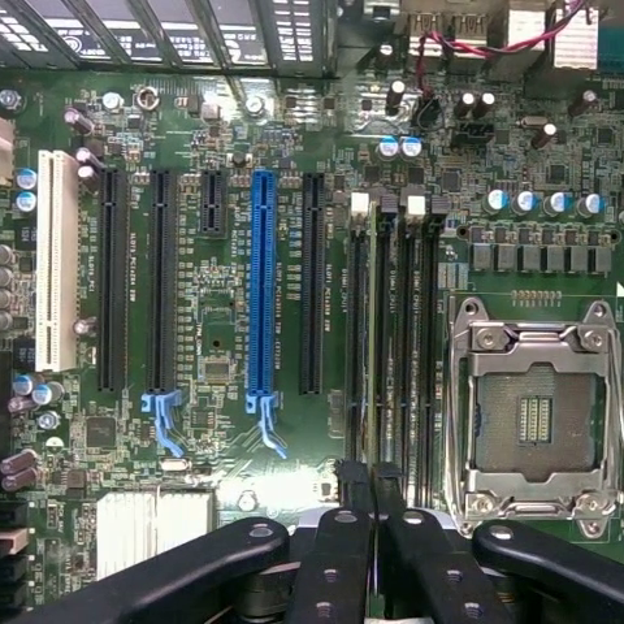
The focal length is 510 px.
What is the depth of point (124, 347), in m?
0.212
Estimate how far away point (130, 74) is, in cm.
21.2
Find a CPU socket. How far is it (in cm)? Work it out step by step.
Position in the image: (534, 425)
Endpoints: (537, 518), (541, 323)
Size in the image = √((541 - 537)² + (518 - 323)²) = 195 px
Physical size ≈ 8.3 cm
Depth = focal length · physical size / size in the image = 510 · 8.3 / 195 = 21.7 cm
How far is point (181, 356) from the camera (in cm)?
21.4
